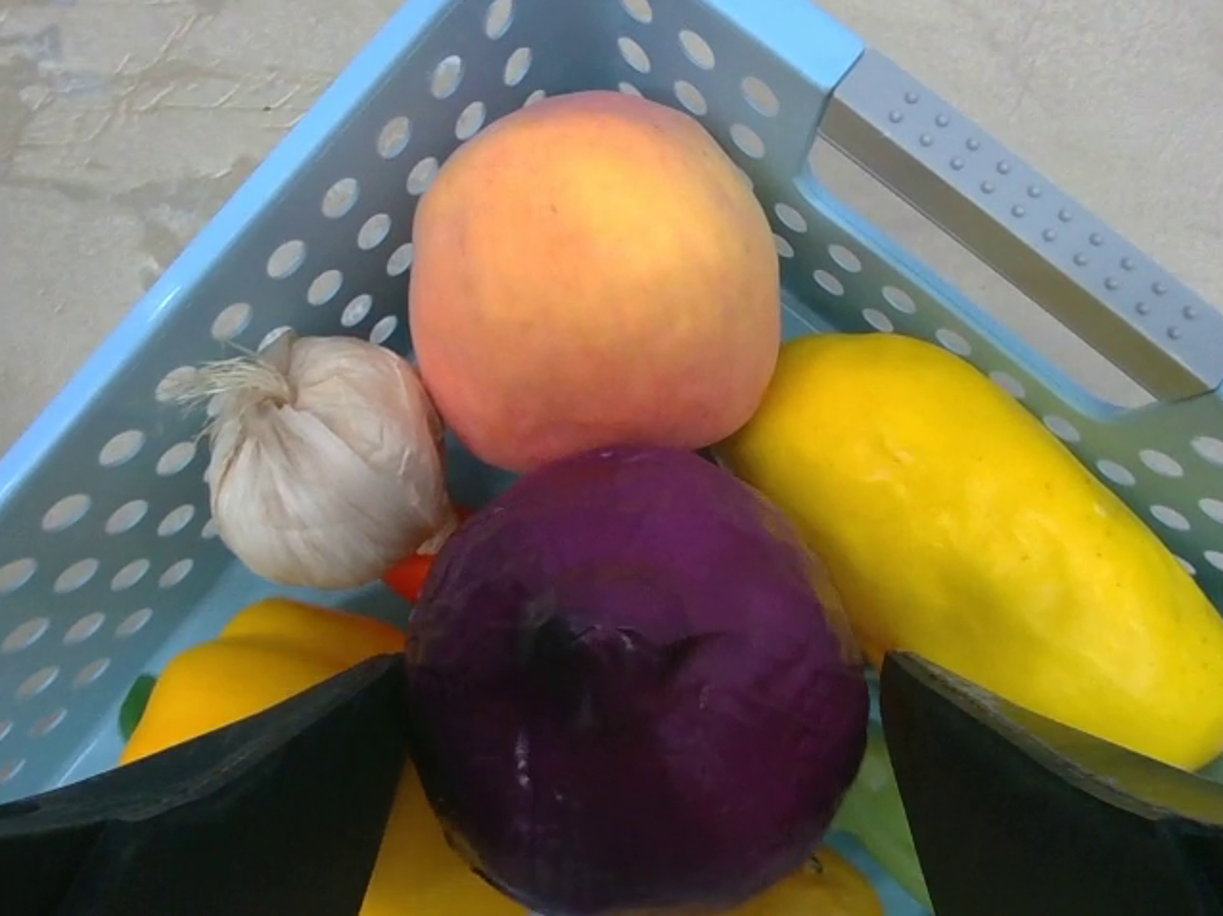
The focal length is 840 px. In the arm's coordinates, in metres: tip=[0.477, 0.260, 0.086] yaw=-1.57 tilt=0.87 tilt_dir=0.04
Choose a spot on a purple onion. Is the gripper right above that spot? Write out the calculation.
Purple onion: pixel (631, 648)
Going straight down, the gripper lands at: (639, 671)
Gap right in the image: about 0.001 m
Gap up in the image: about 0.008 m
Image right, in the arm's axes = (cos(yaw), sin(yaw)) = (cos(-1.57), sin(-1.57)) = (0.001, -1.000)
Image up, in the arm's axes = (-sin(yaw), cos(yaw)) = (1.000, 0.001)
Move = gap right * image right + gap up * image up = 0.001 * (0.001, -1.000) + 0.008 * (1.000, 0.001) = (0.008, -0.001) m
New position = tip + move = (0.477, 0.260) + (0.008, -0.001) = (0.485, 0.259) m
Distance to move = sqrt(0.008^2 + (-0.001)^2) = 0.008 m
Lined up (within 0.02 m)? 0.008 < 0.02, so yes
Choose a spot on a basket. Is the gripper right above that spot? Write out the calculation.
Basket: pixel (56, 552)
Going straight down, the gripper lands at: (639, 671)
Gap right in the image: about -0.107 m
Gap up in the image: about 0.022 m
Image right, in the arm's axes = (cos(yaw), sin(yaw)) = (cos(-1.57), sin(-1.57)) = (0.001, -1.000)
Image up, in the arm's axes = (-sin(yaw), cos(yaw)) = (1.000, 0.001)
Move = gap right * image right + gap up * image up = -0.107 * (0.001, -1.000) + 0.022 * (1.000, 0.001) = (0.022, 0.107) m
New position = tip + move = (0.477, 0.260) + (0.022, 0.107) = (0.499, 0.367) m
Distance to move = sqrt(0.022^2 + 0.107^2) = 0.109 m
Lined up (within 0.02 m)? 0.109 >= 0.02, so no
